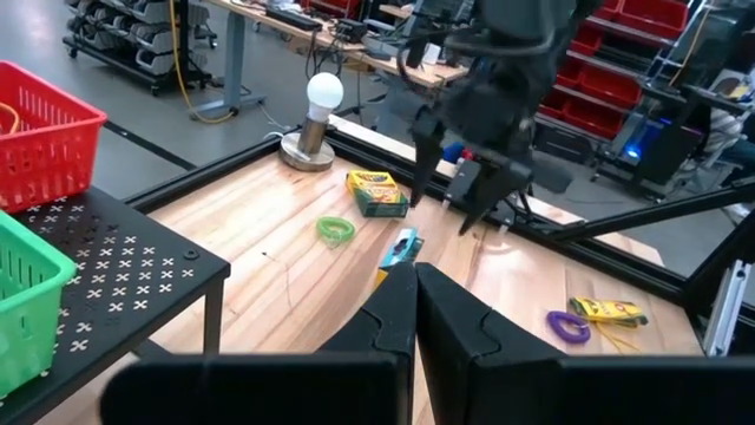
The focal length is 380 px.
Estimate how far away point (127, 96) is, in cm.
254.9
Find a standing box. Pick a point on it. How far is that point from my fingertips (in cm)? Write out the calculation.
Where the fingertips would meet: at (416, 282), depth ≈ 11.0 cm
Standing box: at (374, 193), depth ≈ 59.5 cm
Forward = object depth - fingertip depth = 59.5 - 11.0 = 48.5 cm
Right of the fingertips ≈ -2.0 cm
Down from the fingertips ≈ -5.5 cm
Total distance = √(forward² + right² + down²) = √(48.5² + (-2.0)² + (-5.5)²) = 48.9 cm
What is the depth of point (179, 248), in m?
0.25
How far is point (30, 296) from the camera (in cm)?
13.3
